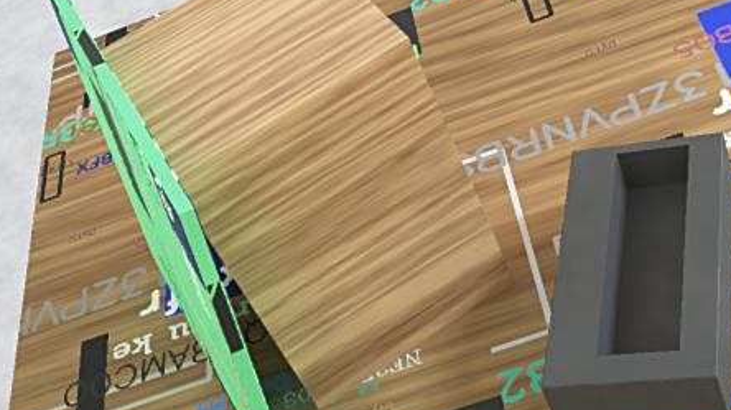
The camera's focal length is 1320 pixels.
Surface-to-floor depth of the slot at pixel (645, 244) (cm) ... 2 cm
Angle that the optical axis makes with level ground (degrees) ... 40 degrees
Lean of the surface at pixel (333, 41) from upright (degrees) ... 90 degrees
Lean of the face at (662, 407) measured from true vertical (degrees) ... 0 degrees
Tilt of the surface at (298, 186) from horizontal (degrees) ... 90 degrees
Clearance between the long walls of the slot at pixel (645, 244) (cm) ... 3 cm
